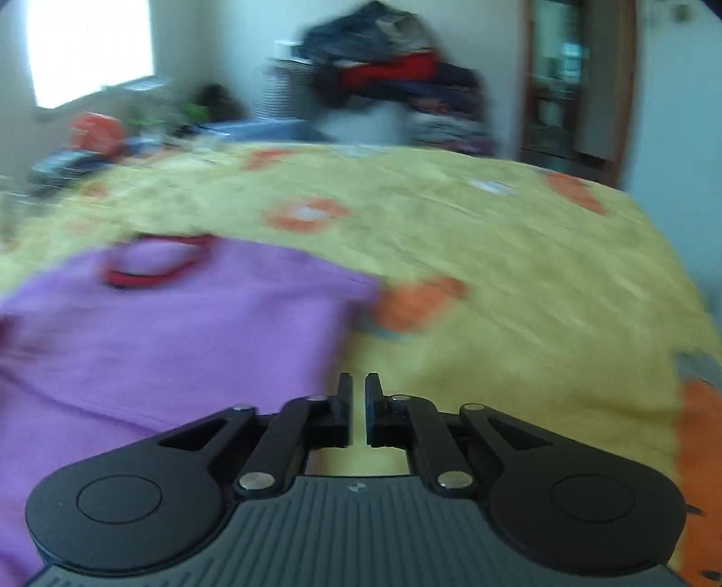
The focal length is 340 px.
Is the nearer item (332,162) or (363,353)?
(363,353)

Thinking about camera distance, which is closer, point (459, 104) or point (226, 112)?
point (459, 104)

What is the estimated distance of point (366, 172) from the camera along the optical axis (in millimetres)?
501

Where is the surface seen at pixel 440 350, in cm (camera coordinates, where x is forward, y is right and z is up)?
(21.2, 5.3, -3.1)

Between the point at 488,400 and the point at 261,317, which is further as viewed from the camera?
the point at 261,317

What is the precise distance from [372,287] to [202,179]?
0.474 meters

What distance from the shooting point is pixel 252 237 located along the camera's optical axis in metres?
0.351

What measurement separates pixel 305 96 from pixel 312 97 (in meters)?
0.038

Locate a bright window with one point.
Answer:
(90, 45)

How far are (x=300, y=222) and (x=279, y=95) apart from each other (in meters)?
1.722

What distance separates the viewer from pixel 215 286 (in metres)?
0.280

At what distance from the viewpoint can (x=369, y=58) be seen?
1479 mm

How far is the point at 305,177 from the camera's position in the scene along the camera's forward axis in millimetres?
503

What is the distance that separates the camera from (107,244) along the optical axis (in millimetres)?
375

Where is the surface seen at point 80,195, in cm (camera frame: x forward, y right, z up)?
(58.2, -67.6, 26.1)

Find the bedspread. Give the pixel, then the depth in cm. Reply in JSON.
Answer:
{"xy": [519, 294], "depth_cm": 25.2}

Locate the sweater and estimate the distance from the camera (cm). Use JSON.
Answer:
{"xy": [181, 339], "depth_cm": 22.9}

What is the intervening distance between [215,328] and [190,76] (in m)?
3.067

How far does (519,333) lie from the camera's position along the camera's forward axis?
8.63 inches

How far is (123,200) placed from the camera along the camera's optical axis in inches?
20.35
